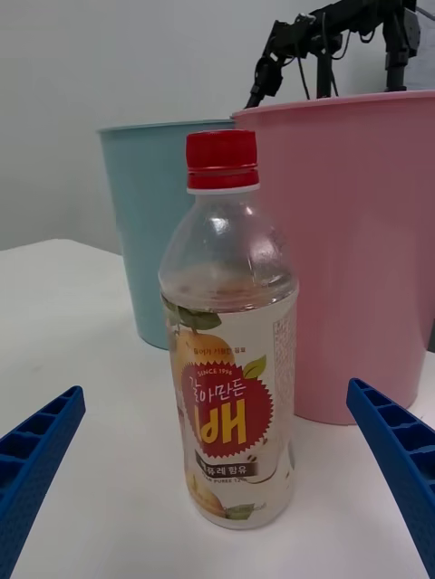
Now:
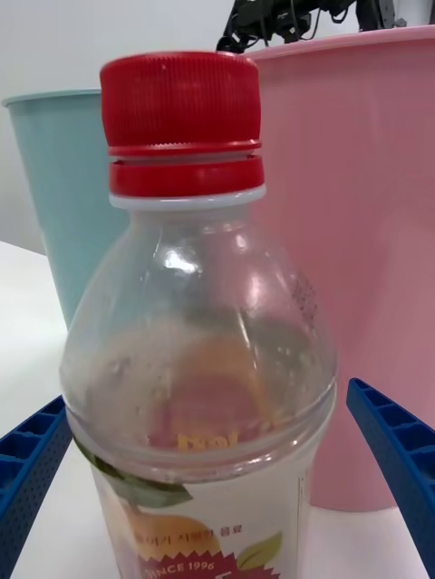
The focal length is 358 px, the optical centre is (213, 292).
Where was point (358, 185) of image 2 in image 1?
[328, 185]
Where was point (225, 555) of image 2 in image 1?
[237, 366]
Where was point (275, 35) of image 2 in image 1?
[309, 54]
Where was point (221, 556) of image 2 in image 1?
[235, 367]
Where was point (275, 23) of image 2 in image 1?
[309, 43]
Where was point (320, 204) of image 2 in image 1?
[306, 197]
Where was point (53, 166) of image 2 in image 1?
[131, 175]
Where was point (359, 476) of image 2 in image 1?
[343, 394]
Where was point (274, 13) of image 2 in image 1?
[308, 35]
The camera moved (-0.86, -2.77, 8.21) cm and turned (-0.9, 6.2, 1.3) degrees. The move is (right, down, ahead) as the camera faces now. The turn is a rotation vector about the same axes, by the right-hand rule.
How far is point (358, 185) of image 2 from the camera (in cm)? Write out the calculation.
In image 1: (328, 185)
Lens distortion: small
Corrected for the turn = (328, 185) rotated by (0.9, -6.2, -1.3) degrees = (285, 180)
Parallax in x = 285 - 358 = -73 px
Pixels from centre = 285 - 213 = 72 px
Depth = (focal length · move right - pixels from centre · move ahead) / parallax = (358 · (-0.86) - 72 · 8.21) / (-73) = (-307.88 - 591.12) / (-73) = -899 / (-73) = 12.3 cm
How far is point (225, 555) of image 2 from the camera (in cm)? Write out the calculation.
In image 1: (237, 366)
Lens distortion: too large to triangulate
Depth by eye ≈ 7.7 cm
